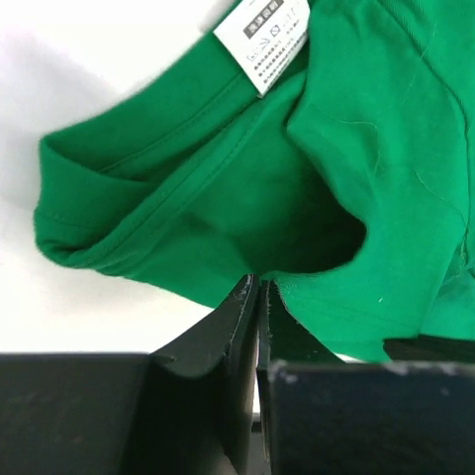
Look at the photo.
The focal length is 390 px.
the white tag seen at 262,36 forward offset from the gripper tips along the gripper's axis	58 millimetres
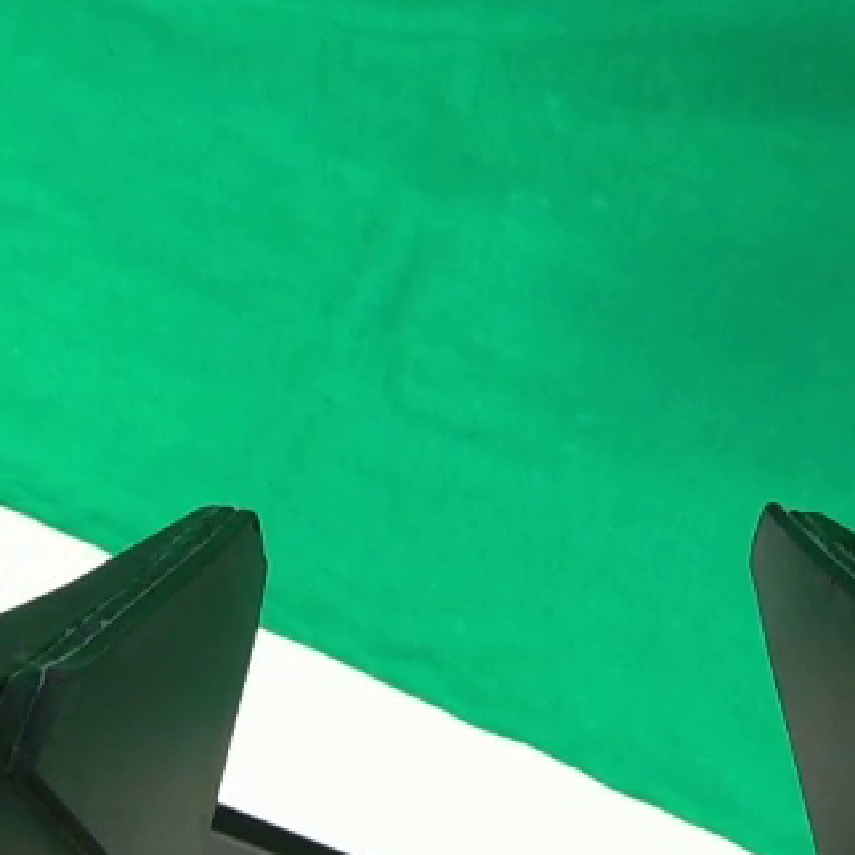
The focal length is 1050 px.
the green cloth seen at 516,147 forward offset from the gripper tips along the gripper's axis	95 millimetres
